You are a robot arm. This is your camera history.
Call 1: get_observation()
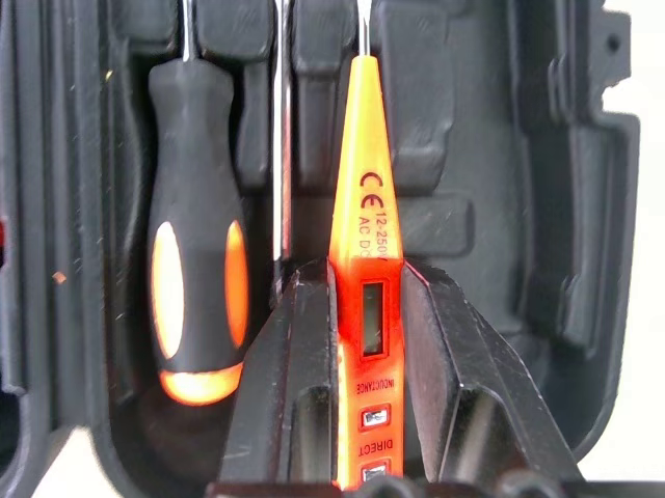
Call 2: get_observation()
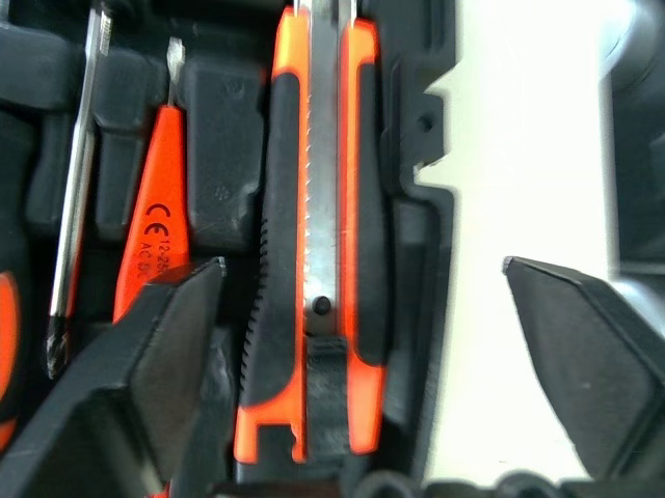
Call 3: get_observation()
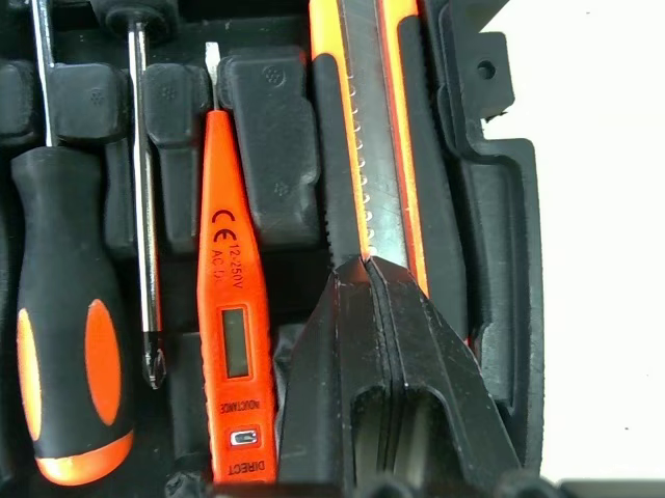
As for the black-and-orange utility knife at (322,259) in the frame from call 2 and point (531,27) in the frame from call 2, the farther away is point (531,27) in the frame from call 2.
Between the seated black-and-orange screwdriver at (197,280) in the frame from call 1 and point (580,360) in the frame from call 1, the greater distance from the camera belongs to point (580,360) in the frame from call 1.
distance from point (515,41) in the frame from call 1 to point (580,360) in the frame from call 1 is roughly 9.8 centimeters
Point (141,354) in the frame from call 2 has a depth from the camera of 6.1 centimeters.
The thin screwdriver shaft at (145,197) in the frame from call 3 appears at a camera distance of 10.3 centimeters.
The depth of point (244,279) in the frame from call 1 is 9.8 centimeters.
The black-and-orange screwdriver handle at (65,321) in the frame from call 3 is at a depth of 9.4 centimeters.
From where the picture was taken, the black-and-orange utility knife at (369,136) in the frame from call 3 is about 10.6 centimeters away.
